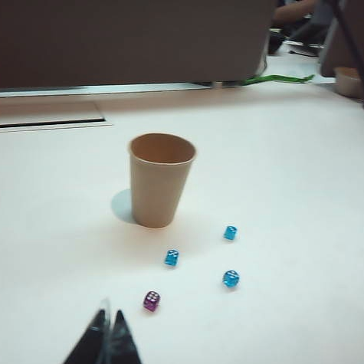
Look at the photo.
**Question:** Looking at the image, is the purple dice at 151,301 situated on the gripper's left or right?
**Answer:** right

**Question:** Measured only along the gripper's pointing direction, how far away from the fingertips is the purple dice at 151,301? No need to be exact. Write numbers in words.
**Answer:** sixteen centimetres

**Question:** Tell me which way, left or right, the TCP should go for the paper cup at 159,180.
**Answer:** right

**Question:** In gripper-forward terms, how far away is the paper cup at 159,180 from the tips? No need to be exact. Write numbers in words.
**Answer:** twenty-five centimetres

